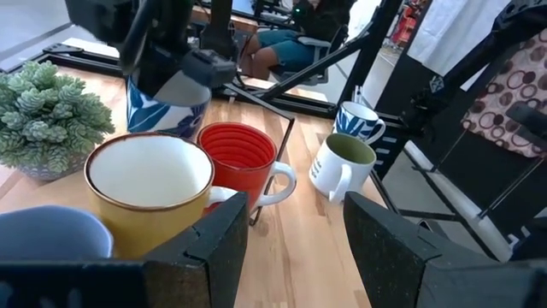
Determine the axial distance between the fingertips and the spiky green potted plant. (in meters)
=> 0.224 m.
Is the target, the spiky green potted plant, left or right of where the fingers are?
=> Left.
